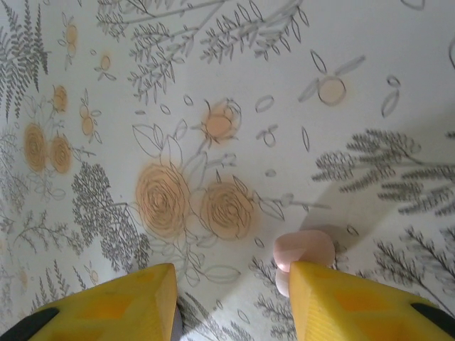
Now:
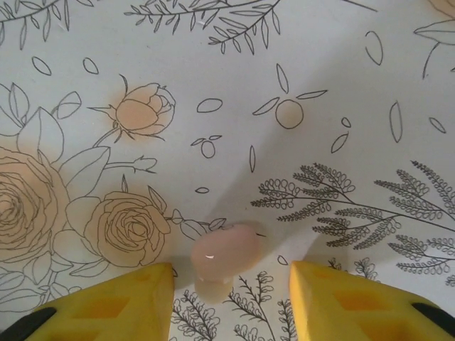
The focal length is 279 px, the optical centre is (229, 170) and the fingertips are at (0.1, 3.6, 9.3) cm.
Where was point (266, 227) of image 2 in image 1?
[330, 199]
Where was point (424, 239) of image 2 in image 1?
out of view
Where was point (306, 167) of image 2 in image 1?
[358, 136]
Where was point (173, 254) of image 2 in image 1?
[258, 228]
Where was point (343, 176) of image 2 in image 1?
[402, 137]
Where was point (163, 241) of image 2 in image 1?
[249, 218]
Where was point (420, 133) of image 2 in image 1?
out of view
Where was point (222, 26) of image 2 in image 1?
[263, 39]
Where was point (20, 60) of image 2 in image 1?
[156, 109]
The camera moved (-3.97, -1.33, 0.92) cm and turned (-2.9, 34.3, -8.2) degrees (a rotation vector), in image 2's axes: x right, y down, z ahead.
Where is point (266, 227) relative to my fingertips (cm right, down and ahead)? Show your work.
Match in image 1: (330, 199)
Lens distortion: small
Corrected for the turn = (330, 199) rotated by (2.9, -34.3, 8.2) degrees = (154, 185)
Disparity in x = 154 − 266 = -112 px
Pixels from centre = 154 − 229 = -75 px
Depth = (focal length × move right − pixels from centre × move ahead) / disparity = (279 × (-3.97) − (-75) × 0.92) / (-112) = (-1107.63 − (-69)) / (-112) = -1038.63 / (-112) = 9.3 cm
Right of the camera = (x − centre x) × depth / focal length = (266 − 229) × 9.3 / 279 = 1.2 cm
Down from the camera = (y − centre y) × depth / focal length = (227 − 170) × 9.3 / 279 = 1.9 cm
From the fingertips = (right, down, depth) − fingertips = (1.2, 1.9, 9.3) − (0.1, 3.6, 9.3) = (1.1, -1.7, 0.0) cm
Between the fingers? maybe
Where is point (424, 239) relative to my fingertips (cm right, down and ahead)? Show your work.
Match in image 1: out of view, so can't triangulate
Estimated depth ≈ 9.3 cm
Right of the camera ≈ 6.7 cm
Down from the camera ≈ 2.4 cm
From the fingertips = (right, down, depth) − fingertips = (6.7, 2.4, 9.3) − (0.1, 3.6, 9.3) = (6.6, -1.2, 0.0) cm
Between the fingers? no
